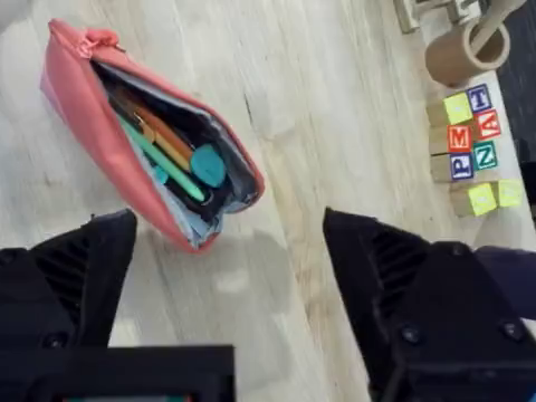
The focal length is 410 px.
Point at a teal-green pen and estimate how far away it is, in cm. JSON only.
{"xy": [170, 169], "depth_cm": 37.3}
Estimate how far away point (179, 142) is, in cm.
37.8
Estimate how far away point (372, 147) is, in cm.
45.8
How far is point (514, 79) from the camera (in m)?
1.544
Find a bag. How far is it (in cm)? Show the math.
Pixel: (78, 101)
Edges: (49, 35), (228, 214)
Size in the image = √((228 - 49)² + (214 - 35)²) = 253 px
Real size ≈ 21.0 cm
Distance from the camera = focal length × real size / size in the image = 410 × 21.0 / 253 = 34.0 cm
